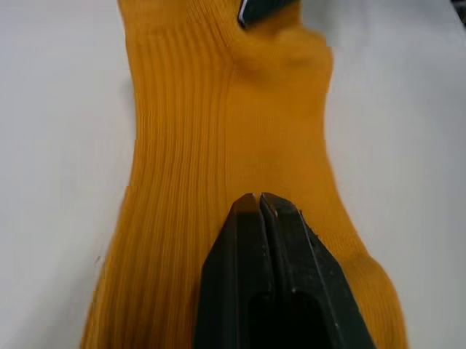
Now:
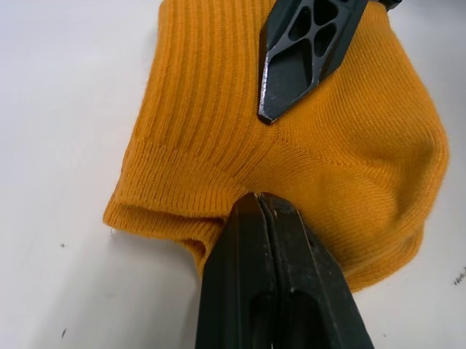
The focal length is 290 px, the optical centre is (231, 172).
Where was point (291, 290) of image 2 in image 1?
on the gripper
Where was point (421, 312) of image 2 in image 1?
out of view
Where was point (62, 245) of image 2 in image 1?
out of view
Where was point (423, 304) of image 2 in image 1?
out of view
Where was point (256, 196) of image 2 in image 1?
on the gripper
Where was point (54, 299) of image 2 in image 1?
out of view
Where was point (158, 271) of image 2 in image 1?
out of view
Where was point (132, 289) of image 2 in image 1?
out of view
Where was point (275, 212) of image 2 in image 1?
on the gripper
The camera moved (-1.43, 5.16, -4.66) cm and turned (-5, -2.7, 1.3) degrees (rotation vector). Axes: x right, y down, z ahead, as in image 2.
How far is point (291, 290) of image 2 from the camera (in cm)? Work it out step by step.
In image 1: it moves with the camera, so can't triangulate
Estimated depth ≈ 5.6 cm
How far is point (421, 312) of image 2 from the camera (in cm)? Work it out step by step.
In image 1: out of view, so can't triangulate
Estimated depth ≈ 8.8 cm
